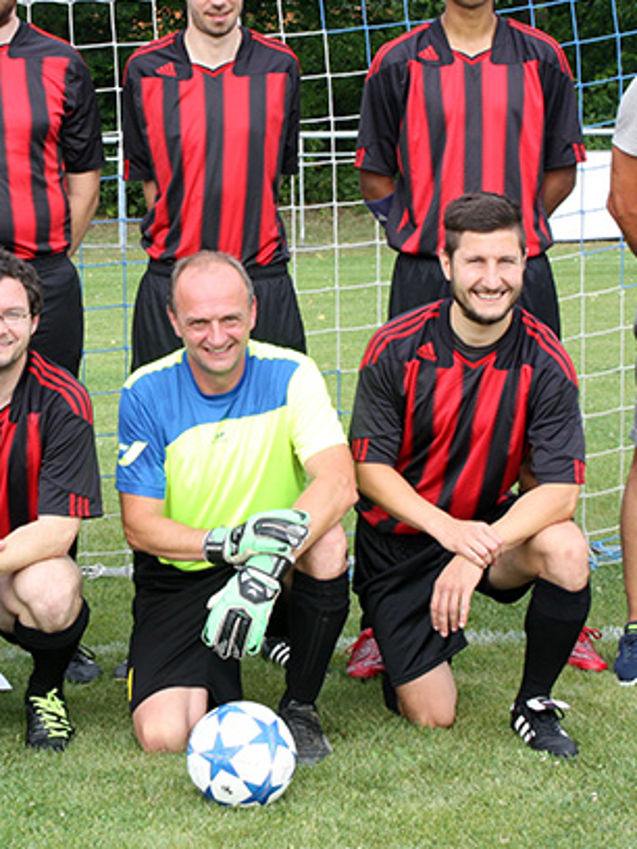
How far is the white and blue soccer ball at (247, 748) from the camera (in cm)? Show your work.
Edges: (186, 754), (296, 754)
Actual size ≈ 22.6 cm
Size in the image = 296 - 186 = 110 px
Focal length ≈ 1410 px
Distance from the camera = focal length * actual size / size in the image = 1410 * 22.6 / 110 = 289.7 cm
